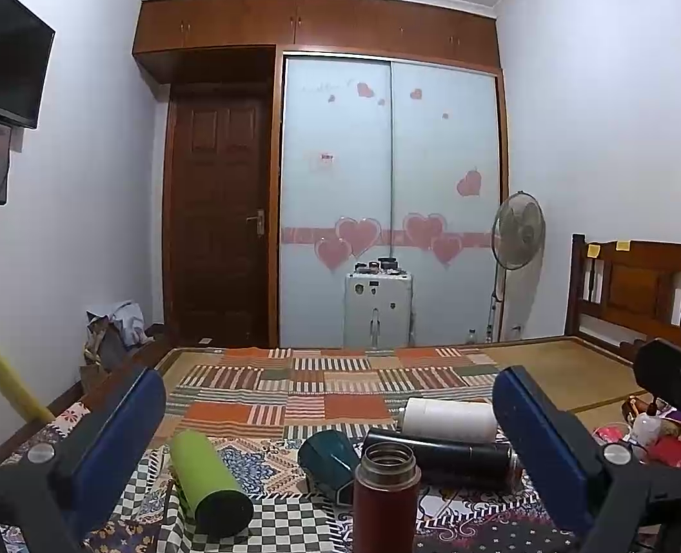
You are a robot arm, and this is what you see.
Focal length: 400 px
measured depth of the surface at (x=569, y=2) = 1.522 meters.
measured depth of the white case at (x=378, y=309) = 2.145 meters.
measured depth of the green cup at (x=209, y=483) = 0.366 meters.
measured depth of the red flask cup at (x=385, y=505) = 0.303 meters.
